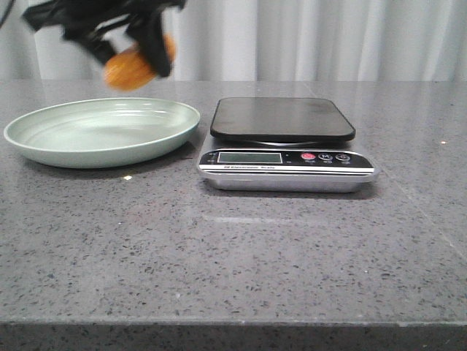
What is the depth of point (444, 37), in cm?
72.4
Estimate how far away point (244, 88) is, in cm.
76.6
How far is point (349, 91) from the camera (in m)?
0.822
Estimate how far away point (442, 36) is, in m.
0.723
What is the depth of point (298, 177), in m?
0.274
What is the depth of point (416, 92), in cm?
79.1
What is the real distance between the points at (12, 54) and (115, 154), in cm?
65.6
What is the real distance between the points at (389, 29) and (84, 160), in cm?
74.9
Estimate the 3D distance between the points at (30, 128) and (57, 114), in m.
0.047
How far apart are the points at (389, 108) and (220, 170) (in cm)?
69.5
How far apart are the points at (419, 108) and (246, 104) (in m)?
0.378
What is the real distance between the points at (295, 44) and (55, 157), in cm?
58.7
